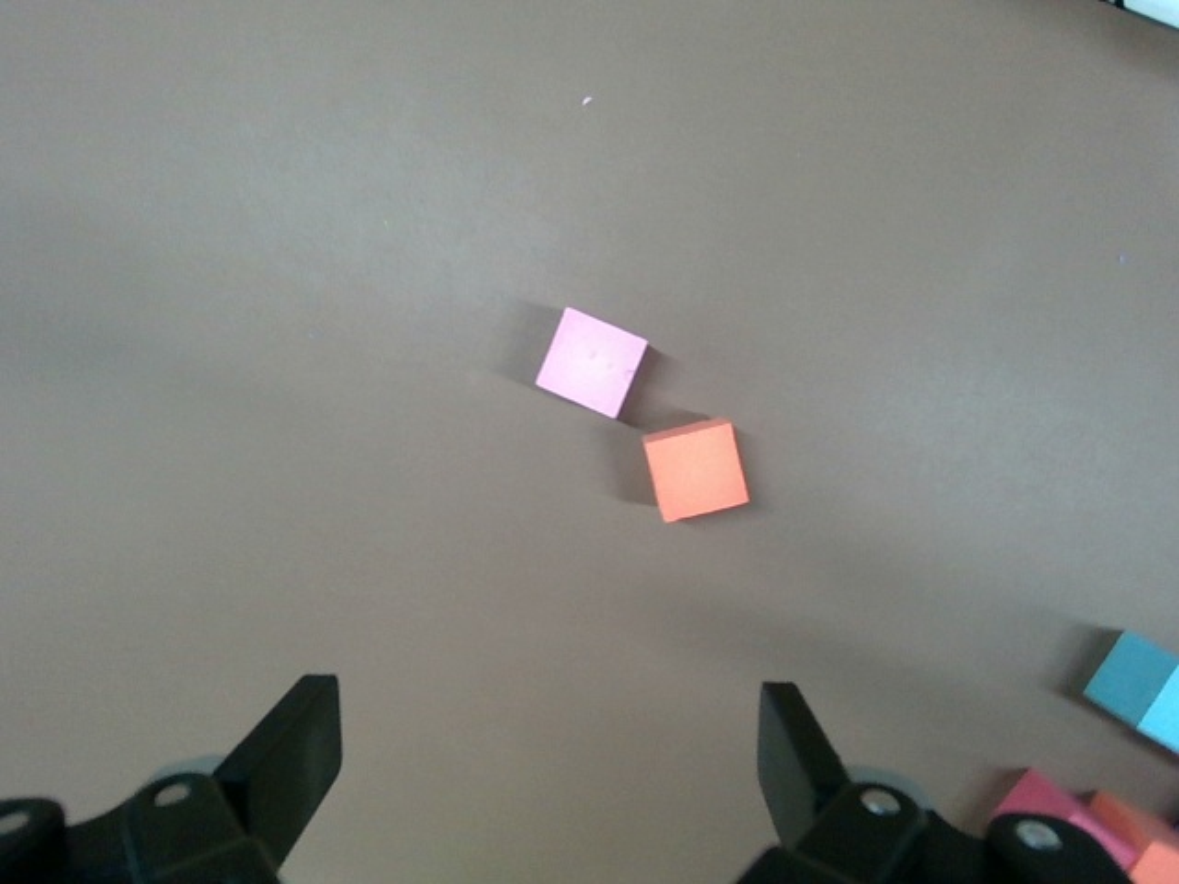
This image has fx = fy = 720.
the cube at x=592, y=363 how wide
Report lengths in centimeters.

6.1 centimeters

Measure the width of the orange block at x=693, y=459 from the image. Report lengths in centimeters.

6.3 centimeters

